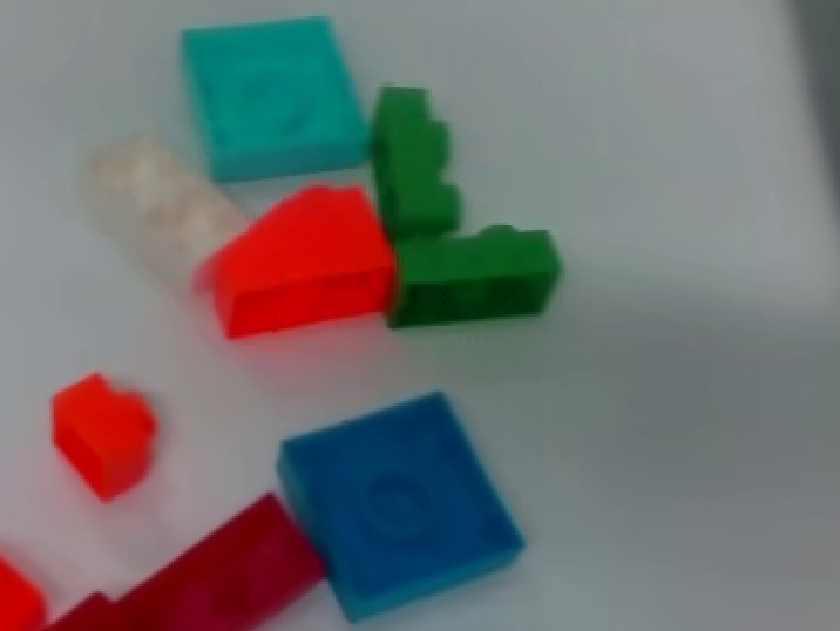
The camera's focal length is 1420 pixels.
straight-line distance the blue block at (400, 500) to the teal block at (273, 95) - 0.090m
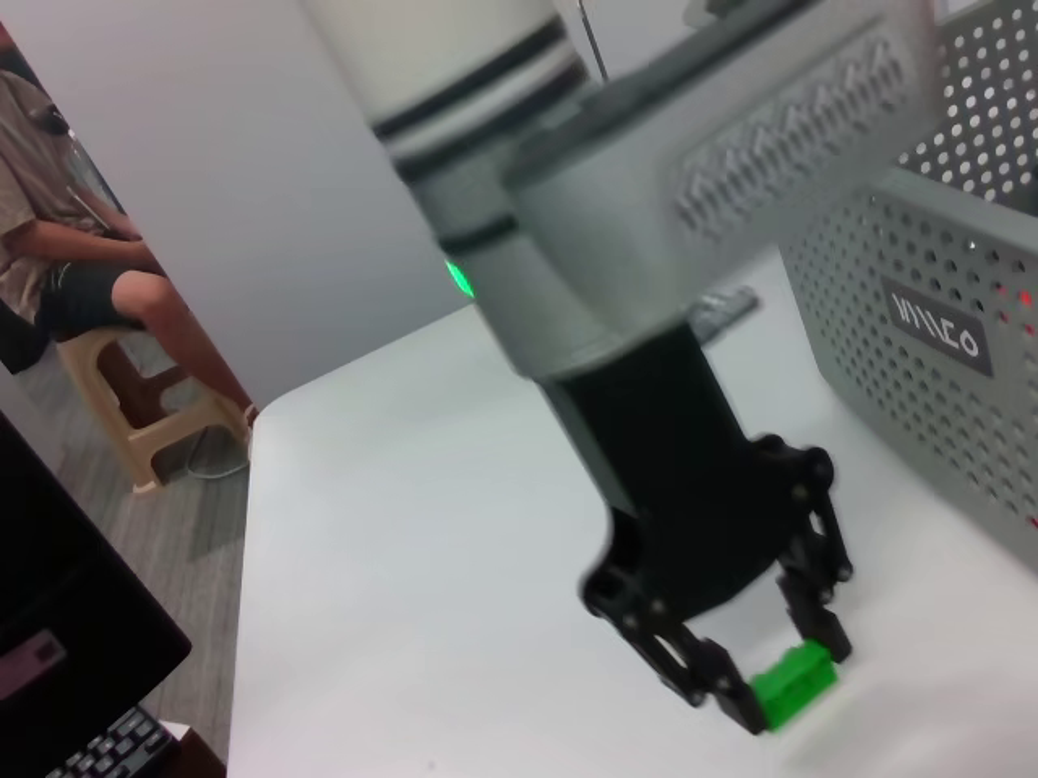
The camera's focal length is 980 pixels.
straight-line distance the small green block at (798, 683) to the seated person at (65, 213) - 2.232m
